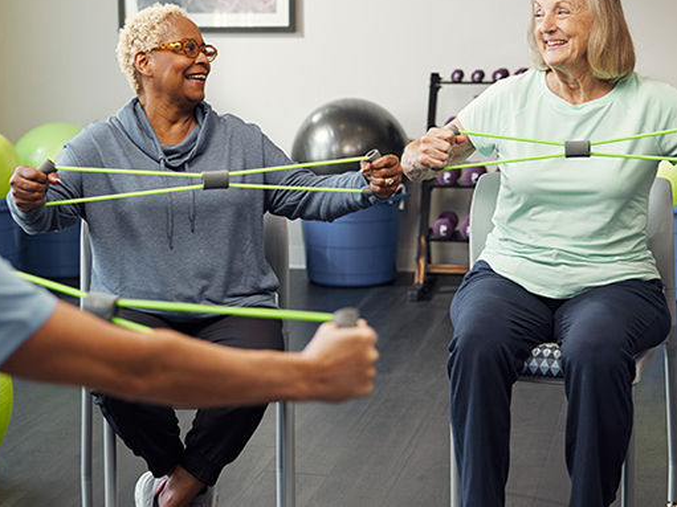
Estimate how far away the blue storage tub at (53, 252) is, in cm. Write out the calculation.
Endpoints: (17, 252), (80, 252)
True span ~ 33.1 cm
Span in the image = 80 - 17 = 63 px
Focal length ~ 1090 px
Depth = focal length * true span / span in the image = 1090 * 33.1 / 63 = 572.7 cm
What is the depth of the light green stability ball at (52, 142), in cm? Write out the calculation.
Endpoints: (17, 153), (82, 128)
True span ~ 35.6 cm
Span in the image = sqrt((82 - 17)**2 + (153 - 128)**2) = 70 px
Depth = focal length * true span / span in the image = 1090 * 35.6 / 70 = 554.3 cm
